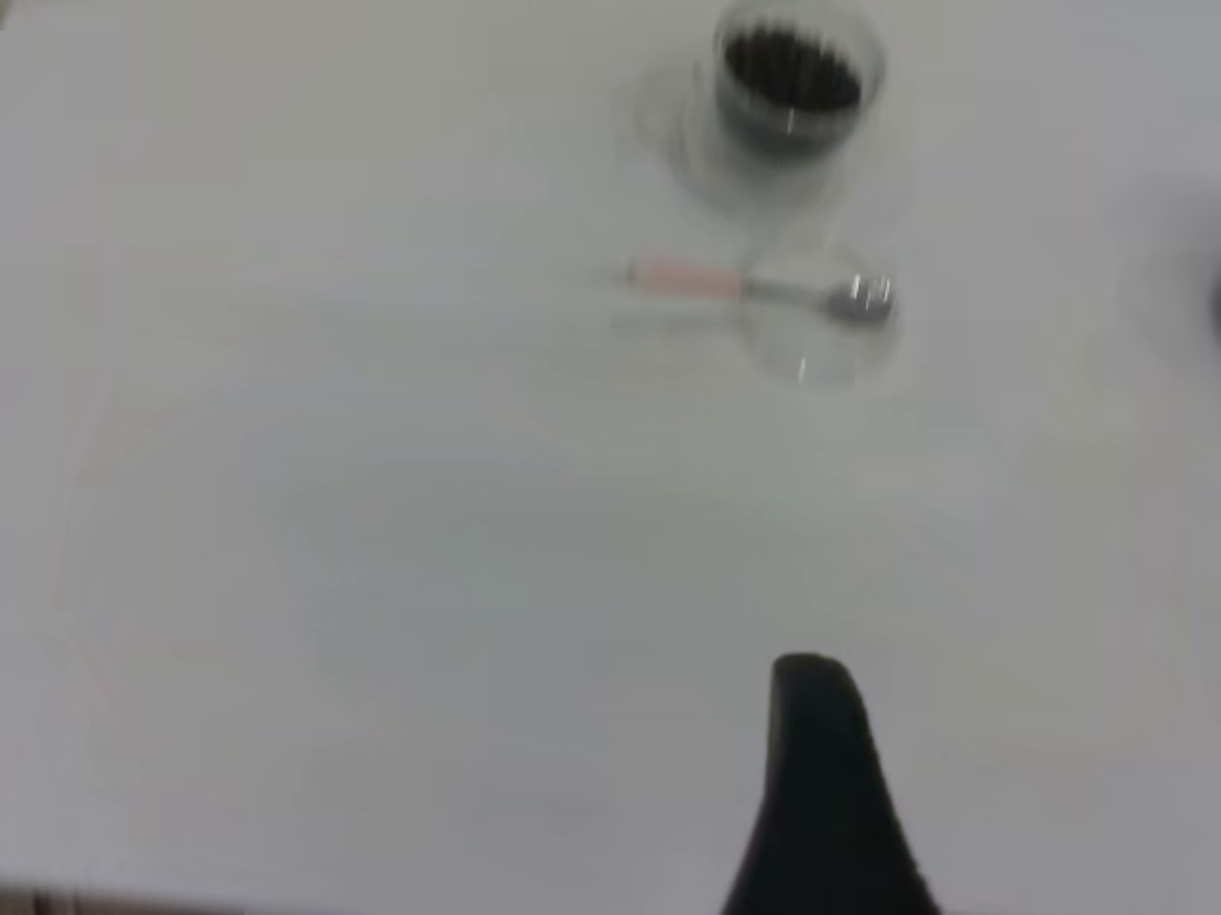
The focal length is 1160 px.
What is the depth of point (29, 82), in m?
0.603
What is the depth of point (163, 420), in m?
0.529
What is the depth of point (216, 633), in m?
0.488
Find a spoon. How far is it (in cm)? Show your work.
Location: (863, 300)
Edge pixels: (631, 281), (893, 301)
Span in the image = √((893 - 631)² + (301 - 281)²) = 263 px
Real span ≈ 13.8 cm
Depth = focal length · real span / span in the image = 1160 · 13.8 / 263 = 60.9 cm
